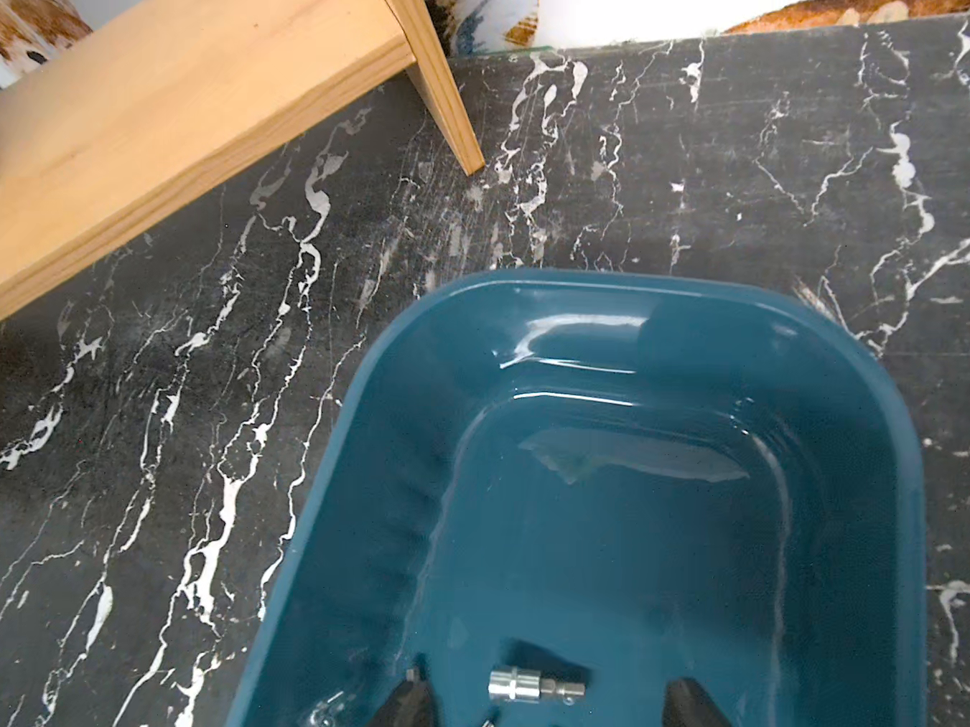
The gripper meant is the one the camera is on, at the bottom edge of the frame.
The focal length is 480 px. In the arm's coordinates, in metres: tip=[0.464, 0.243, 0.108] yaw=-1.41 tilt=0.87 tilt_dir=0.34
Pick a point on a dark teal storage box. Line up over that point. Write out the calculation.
Dark teal storage box: at (341, 515)
Where the gripper would land: (602, 675)
Offset right in the image ≈ -0.080 m
Offset up in the image ≈ 0.046 m
Image right, in the arm's axes = (cos(yaw), sin(yaw)) = (cos(-1.41), sin(-1.41)) = (0.160, -0.987)
Image up, in the arm's axes = (-sin(yaw), cos(yaw)) = (0.987, 0.160)
Move = offset right · image right + offset up · image up = -0.080 · (0.160, -0.987) + 0.046 · (0.987, 0.160) = (0.033, 0.086) m
New position = tip + move = (0.464, 0.243) + (0.033, 0.086) = (0.497, 0.329) m
Distance to move = √(0.033² + 0.086²) = 0.092 m
Lined up to begin with (within 0.02 m)? 0.092 ≥ 0.02, so no
